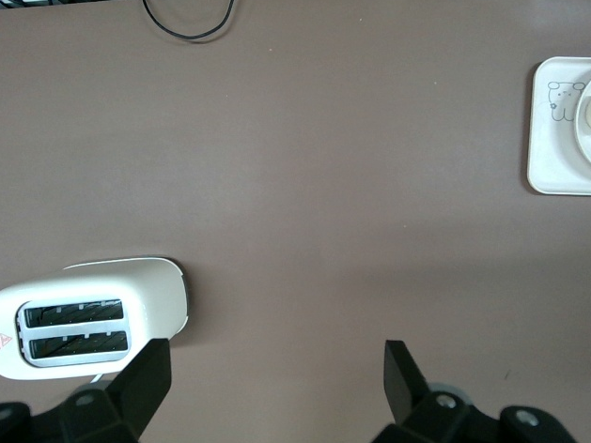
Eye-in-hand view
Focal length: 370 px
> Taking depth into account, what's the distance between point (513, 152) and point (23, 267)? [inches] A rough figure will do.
It comes to 33 inches.
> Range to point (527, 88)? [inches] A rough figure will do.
The camera is 23 inches from point (527, 88).
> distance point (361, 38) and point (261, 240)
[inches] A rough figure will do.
Roughly 15 inches in a straight line.
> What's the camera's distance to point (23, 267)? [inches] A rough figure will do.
I'd say 24 inches.
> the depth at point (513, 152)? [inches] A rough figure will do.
It's 23 inches away.
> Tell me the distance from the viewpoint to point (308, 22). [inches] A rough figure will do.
I'd estimate 23 inches.
